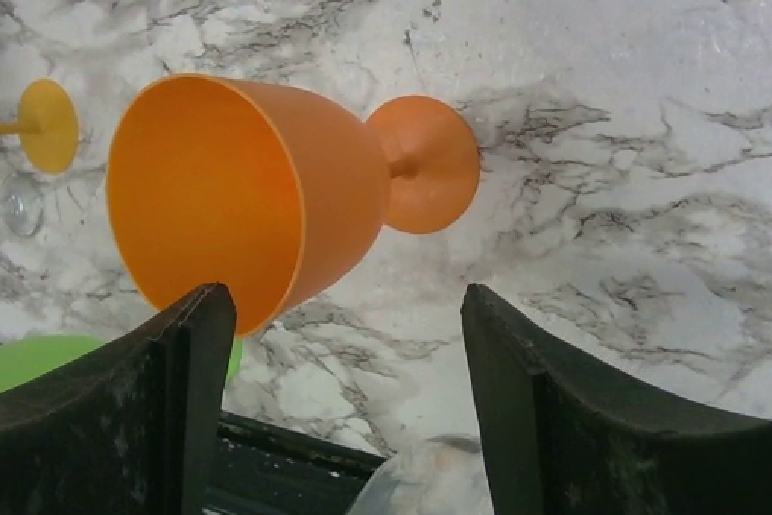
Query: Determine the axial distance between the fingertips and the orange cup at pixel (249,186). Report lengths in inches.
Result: Depth-wise, along the approach, the orange cup at pixel (249,186) lies in front of the fingers by 3 in.
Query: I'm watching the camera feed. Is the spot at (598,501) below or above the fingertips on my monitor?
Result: The spot at (598,501) appears below the fingertips in the picture.
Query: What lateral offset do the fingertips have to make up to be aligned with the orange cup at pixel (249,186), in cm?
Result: Compared with the fingertips, the orange cup at pixel (249,186) sits off to the side by 4 cm to the left.
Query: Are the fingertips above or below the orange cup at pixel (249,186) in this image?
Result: The fingertips appear below the orange cup at pixel (249,186) in the image.
